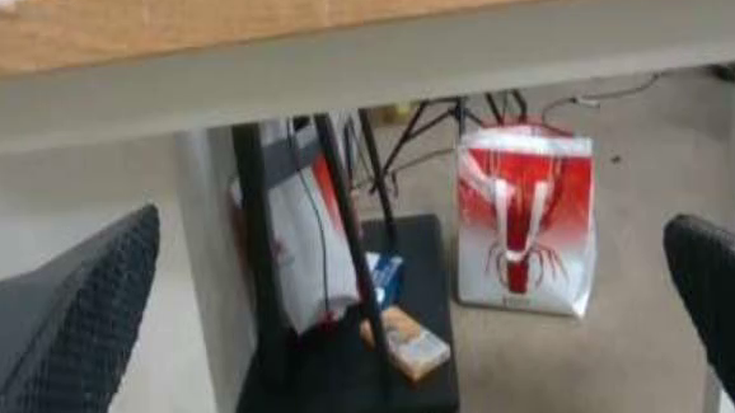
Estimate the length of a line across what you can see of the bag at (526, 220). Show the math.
Physical span ≈ 28.6 cm
Endpoints: (459, 220), (593, 220)
Span in pixels = 593 - 459 = 134 px
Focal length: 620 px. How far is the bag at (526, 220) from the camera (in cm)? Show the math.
Depth = focal length * physical span / span in pixels = 620 * 28.6 / 134 = 132.3 cm
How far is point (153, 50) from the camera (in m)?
0.251
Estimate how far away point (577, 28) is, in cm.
25.1
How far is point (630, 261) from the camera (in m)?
1.482
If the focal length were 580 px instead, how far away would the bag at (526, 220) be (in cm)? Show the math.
Depth = focal length * physical span / span in pixels = 580 * 28.6 / 134 = 123.8 cm
